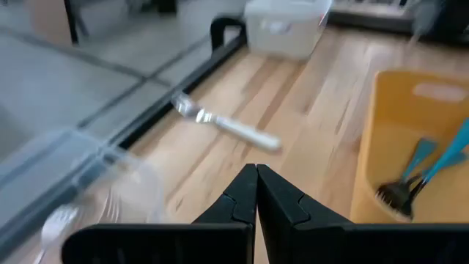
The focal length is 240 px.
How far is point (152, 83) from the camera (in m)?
2.028
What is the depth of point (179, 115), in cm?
35.2
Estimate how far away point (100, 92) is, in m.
1.981
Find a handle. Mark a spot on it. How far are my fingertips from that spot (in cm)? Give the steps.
Where the fingertips would meet: at (258, 175), depth ≈ 11.0 cm
Handle: at (261, 138), depth ≈ 30.3 cm
Forward = object depth − fingertip depth = 30.3 − 11.0 = 19.3 cm
Right of the fingertips ≈ 2.2 cm
Down from the fingertips ≈ -1.3 cm
Straight-line distance = √(forward² + right² + down²) = √(19.3² + 2.2² + (-1.3)²) = 19.5 cm
